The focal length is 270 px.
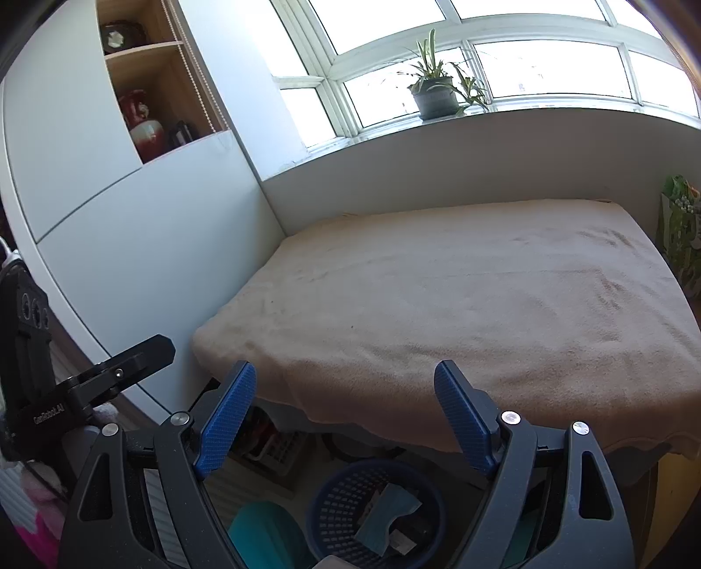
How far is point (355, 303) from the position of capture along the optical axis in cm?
35.5

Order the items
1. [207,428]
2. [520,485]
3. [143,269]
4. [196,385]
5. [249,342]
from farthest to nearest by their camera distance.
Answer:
[196,385]
[143,269]
[249,342]
[207,428]
[520,485]

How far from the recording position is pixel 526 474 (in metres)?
0.05

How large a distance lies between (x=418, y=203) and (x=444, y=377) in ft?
1.82

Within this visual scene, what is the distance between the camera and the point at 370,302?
1.127ft

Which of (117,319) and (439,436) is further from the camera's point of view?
(117,319)

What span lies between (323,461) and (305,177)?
37.08 inches

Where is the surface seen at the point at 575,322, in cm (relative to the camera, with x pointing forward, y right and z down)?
(18.7, 22.1, 3.1)

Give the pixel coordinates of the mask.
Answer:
(386, 521)

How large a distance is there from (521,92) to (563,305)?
1227 millimetres

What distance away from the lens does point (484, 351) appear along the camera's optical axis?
0.709 feet

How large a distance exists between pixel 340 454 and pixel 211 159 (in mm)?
881

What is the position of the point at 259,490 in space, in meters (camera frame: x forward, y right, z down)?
(0.762, -0.321, 0.747)

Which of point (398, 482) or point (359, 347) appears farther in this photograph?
point (398, 482)

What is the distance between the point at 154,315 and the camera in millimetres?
478

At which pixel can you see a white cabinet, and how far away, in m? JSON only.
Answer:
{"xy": [131, 245], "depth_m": 0.429}

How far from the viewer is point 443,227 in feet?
1.43

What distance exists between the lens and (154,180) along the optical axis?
0.46 meters

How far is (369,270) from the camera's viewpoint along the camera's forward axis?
1.352ft
